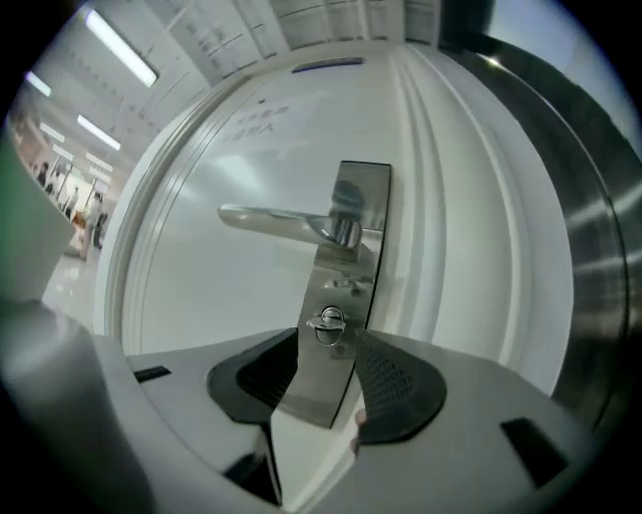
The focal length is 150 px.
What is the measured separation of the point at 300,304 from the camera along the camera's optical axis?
0.16 meters

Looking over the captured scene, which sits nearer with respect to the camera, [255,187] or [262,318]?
[262,318]

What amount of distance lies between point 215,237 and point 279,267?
0.444 feet

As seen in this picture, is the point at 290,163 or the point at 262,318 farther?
the point at 290,163

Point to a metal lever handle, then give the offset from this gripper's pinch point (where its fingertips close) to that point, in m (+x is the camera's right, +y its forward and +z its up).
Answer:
(281,223), offset (-0.024, 0.001, 0.077)

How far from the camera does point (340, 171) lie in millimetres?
184

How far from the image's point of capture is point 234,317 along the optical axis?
0.558 ft

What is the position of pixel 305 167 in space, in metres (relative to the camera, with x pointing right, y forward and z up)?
(-0.025, 0.204, 0.131)

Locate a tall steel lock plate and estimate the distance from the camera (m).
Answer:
(347,261), 0.142 m

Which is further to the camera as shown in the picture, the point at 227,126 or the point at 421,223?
the point at 227,126

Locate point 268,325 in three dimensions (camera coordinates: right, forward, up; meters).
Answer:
(-0.062, 0.158, -0.081)

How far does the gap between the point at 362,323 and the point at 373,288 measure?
34 millimetres

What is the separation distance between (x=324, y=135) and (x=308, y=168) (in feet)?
0.26

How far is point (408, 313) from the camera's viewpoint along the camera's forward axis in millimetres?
105

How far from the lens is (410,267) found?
114mm

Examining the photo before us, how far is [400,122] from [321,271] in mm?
268

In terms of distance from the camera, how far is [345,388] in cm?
11.7

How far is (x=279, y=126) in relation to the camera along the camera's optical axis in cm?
25.4

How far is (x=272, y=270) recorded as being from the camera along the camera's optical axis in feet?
0.57

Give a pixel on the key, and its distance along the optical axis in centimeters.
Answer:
[325,323], 13.3 centimeters
